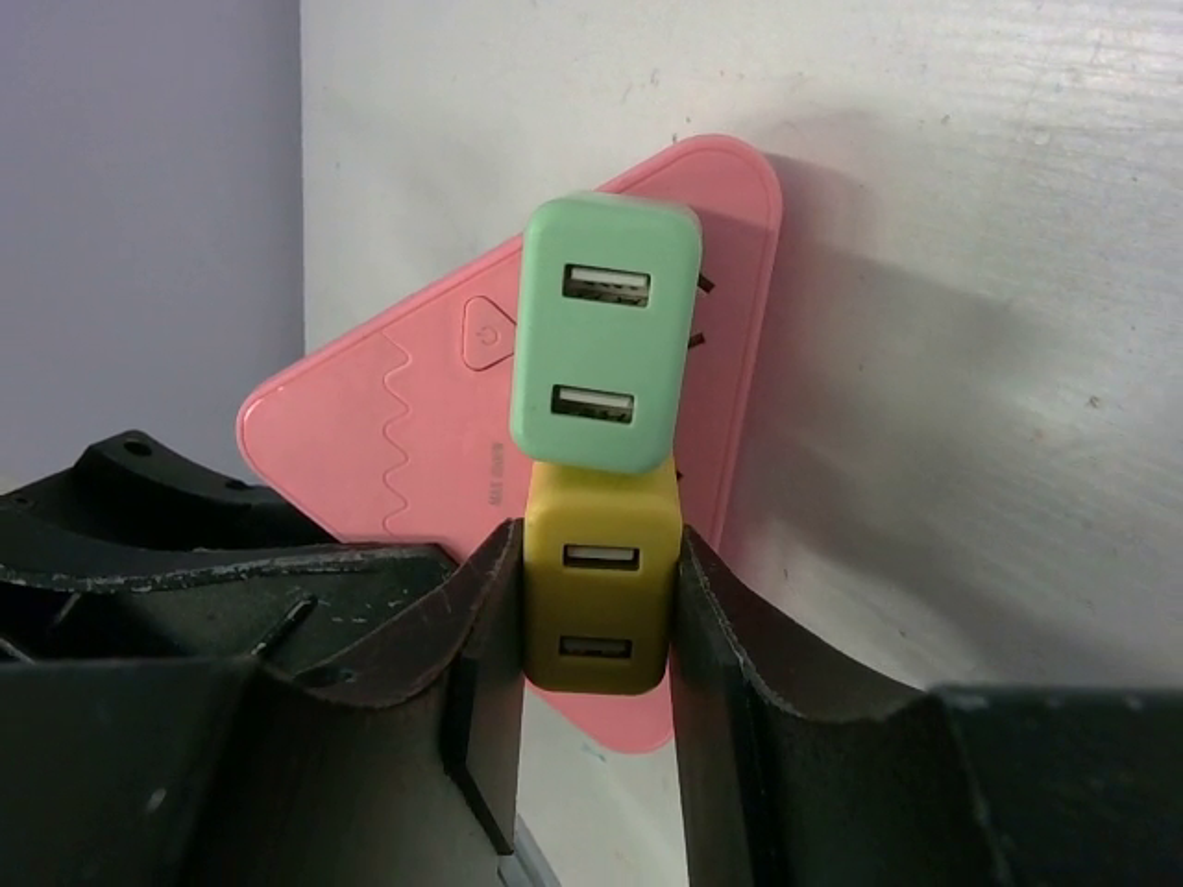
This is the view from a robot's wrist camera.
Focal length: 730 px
Prompt: How far into the scene is the yellow plug, counting from the camera? (Unit: millimetres) Answer in JSON.
Response: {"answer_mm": 119}

Prompt: I'm about to grab the yellow plug. How wide is it? (Unit: millimetres) Answer in JSON.
Response: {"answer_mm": 25}

